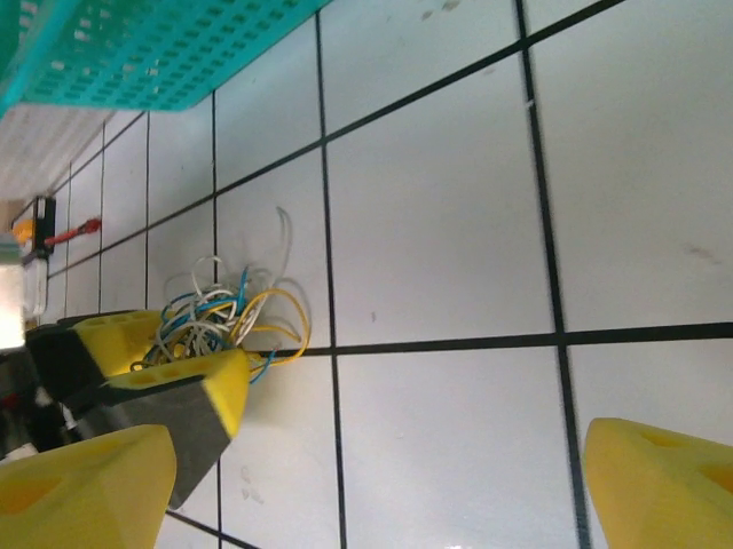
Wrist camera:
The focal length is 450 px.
[INFO] required vertical TCP shift to the teal basket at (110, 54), wrist frame: up 2.9 inches
[INFO] the teal basket observed depth: 8.5 inches
[INFO] the teal basket sideways correction: left 5.0 inches
